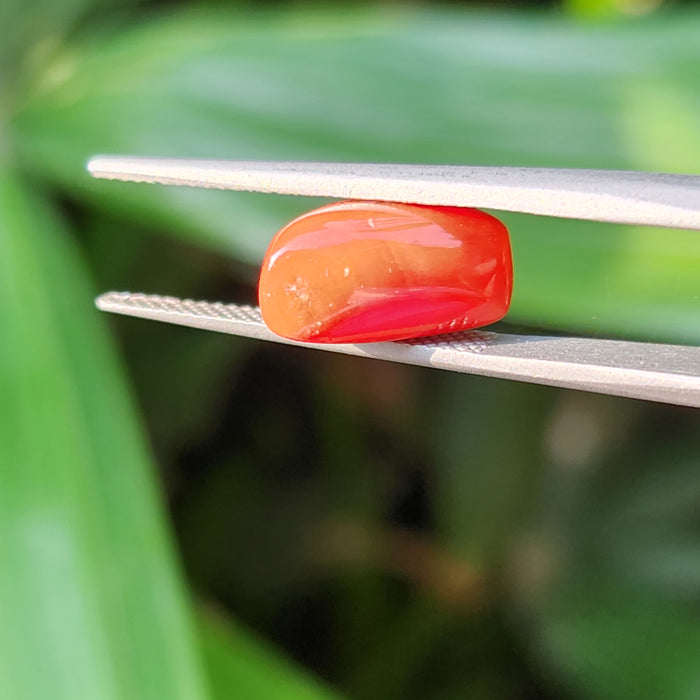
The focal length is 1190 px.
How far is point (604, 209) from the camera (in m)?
0.04
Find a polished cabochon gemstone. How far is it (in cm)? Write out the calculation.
Pixel: (384, 273)
Opposite edges: (260, 283), (510, 263)
Span in the image = sqrt((510 - 260)**2 + (283 - 263)**2) = 251 px
True span ~ 1.1 cm
Depth = focal length * true span / span in the image = 1190 * 1.1 / 251 = 5.2 cm
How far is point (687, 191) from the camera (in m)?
0.04
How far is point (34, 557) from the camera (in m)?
0.06
